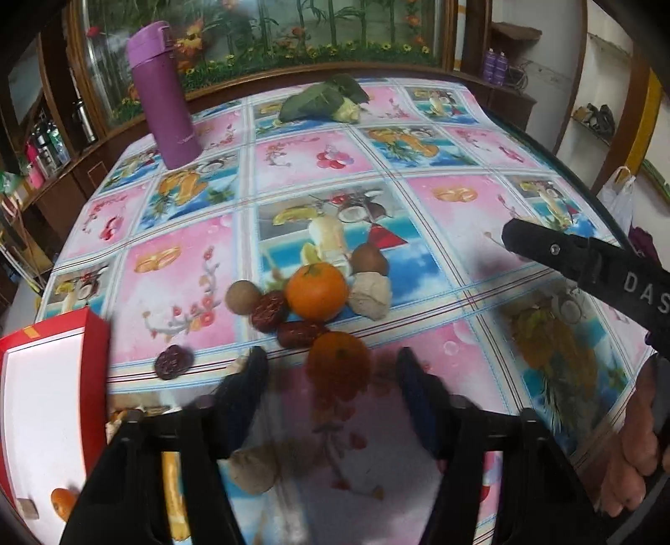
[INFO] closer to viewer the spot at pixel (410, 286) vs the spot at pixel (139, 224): the spot at pixel (410, 286)
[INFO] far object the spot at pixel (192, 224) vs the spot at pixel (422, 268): the spot at pixel (192, 224)
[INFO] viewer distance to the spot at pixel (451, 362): 13.7 cm
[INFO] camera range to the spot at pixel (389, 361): 14.0 cm
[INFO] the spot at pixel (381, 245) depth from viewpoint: 18.9 cm
